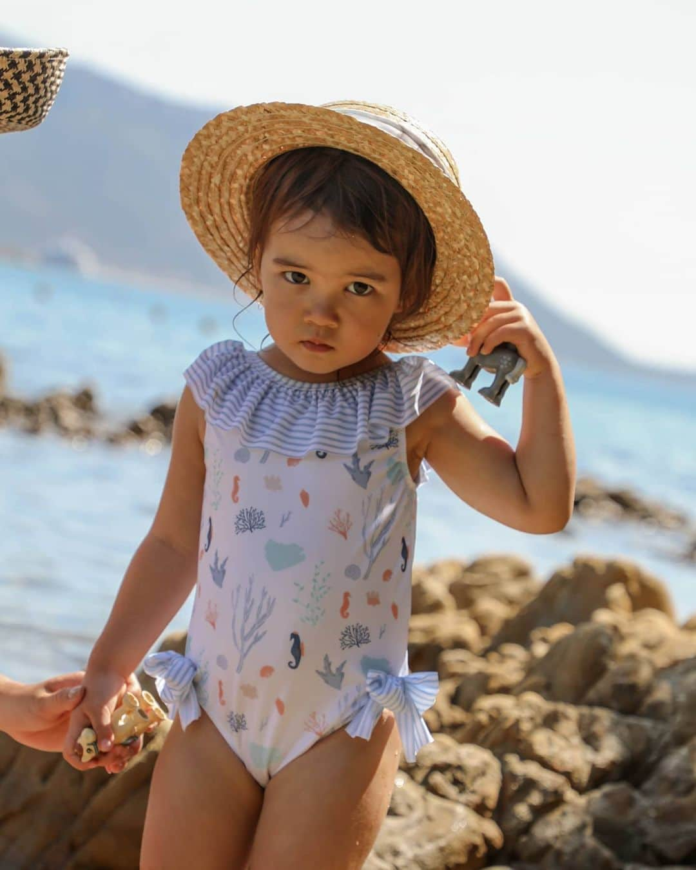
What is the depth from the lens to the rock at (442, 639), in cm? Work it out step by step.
Opposite edges: (408, 640), (483, 640)
True size parallel to the image plane ≈ 32.1 cm
Size in pixels = 483 - 408 = 75 px
Focal length ≈ 1240 px
Depth = focal length * true size / size in pixels = 1240 * 32.1 / 75 = 530.7 cm
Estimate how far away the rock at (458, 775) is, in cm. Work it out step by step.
Opposite edges: (403, 766), (496, 807)
True size parallel to the image plane ≈ 26.8 cm
Size in pixels = sqrt((496 - 403)^2 + (807 - 766)^2) = 102 px
Depth = focal length * true size / size in pixels = 1240 * 26.8 / 102 = 325.8 cm
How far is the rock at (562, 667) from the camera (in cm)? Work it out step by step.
Opposite edges: (607, 624), (546, 698)
True size parallel to the image plane ≈ 33.3 cm
Size in pixels = sqrt((607 - 546)^2 + (698 - 624)^2) = 96 px
Depth = focal length * true size / size in pixels = 1240 * 33.3 / 96 = 430.1 cm
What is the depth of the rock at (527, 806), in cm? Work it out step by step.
Opposite edges: (504, 846), (570, 784)
True size parallel to the image plane ≈ 24.4 cm
Size in pixels = sqrt((570 - 504)^2 + (846 - 784)^2) = 91 px
Depth = focal length * true size / size in pixels = 1240 * 24.4 / 91 = 332.5 cm
